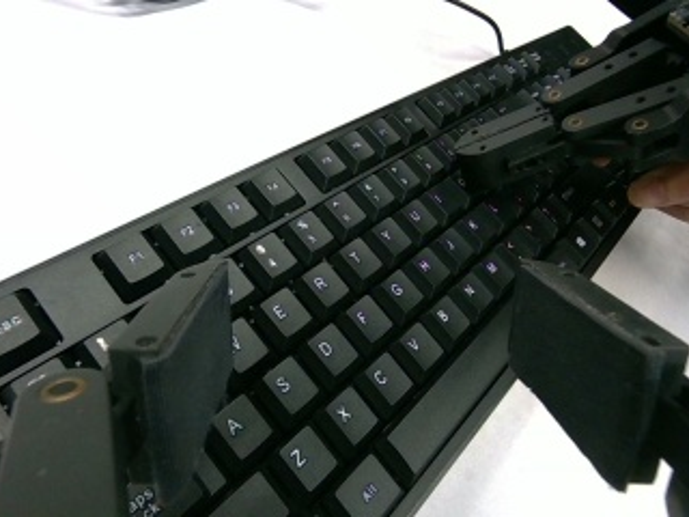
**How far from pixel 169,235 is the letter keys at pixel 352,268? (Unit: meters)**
0.064

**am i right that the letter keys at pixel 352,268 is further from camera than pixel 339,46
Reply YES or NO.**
NO

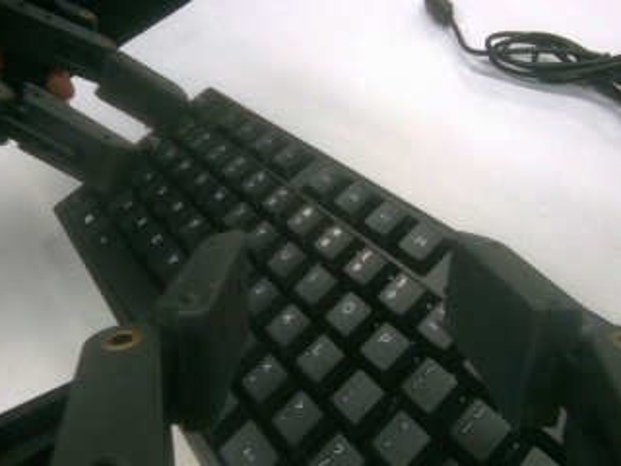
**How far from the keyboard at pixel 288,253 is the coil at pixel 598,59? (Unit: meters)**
0.184

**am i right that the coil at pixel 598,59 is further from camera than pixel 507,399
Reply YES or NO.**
YES

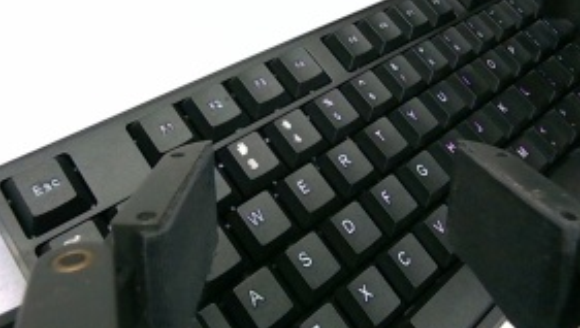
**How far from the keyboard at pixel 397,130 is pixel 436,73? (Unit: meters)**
0.040

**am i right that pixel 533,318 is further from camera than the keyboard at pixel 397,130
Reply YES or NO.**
NO

